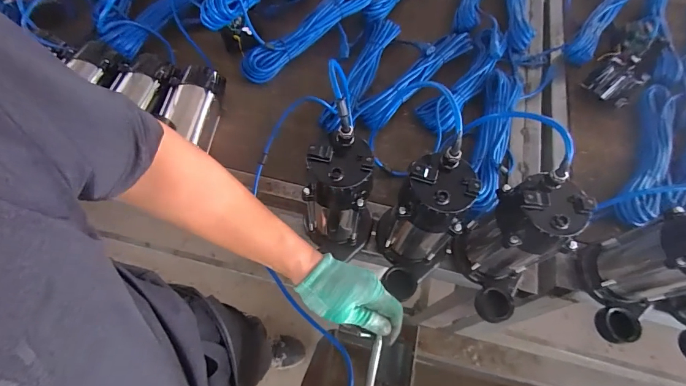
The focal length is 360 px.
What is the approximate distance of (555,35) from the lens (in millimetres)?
923

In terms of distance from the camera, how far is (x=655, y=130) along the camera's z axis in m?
0.710

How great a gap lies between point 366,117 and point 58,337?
2.049ft

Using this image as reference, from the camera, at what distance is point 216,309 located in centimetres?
53.2

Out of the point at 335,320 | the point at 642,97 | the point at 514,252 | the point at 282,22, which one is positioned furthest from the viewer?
the point at 282,22

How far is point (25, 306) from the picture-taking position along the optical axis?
185 millimetres

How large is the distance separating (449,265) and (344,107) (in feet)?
1.174

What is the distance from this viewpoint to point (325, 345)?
22.97 inches

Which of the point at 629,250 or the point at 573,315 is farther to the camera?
the point at 573,315

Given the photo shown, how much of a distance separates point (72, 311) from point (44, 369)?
0.100 ft

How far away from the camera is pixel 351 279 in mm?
427

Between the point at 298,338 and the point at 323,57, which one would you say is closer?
the point at 323,57

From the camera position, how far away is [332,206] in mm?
486

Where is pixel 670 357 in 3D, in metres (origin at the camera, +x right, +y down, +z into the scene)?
(1.090, 0.548, 1.212)

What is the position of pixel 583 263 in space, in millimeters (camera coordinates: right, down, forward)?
(431, 126, 650)

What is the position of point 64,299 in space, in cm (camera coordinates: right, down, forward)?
(-16.0, 6.1, 20.5)

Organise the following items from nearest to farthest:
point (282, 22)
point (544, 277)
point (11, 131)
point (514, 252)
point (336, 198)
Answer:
1. point (11, 131)
2. point (336, 198)
3. point (514, 252)
4. point (544, 277)
5. point (282, 22)

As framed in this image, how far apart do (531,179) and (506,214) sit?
0.065m

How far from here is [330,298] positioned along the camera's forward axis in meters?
0.421

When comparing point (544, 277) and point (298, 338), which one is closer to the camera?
point (544, 277)

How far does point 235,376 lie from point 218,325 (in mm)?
73

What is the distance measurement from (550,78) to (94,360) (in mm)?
956

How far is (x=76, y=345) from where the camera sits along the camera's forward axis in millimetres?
208
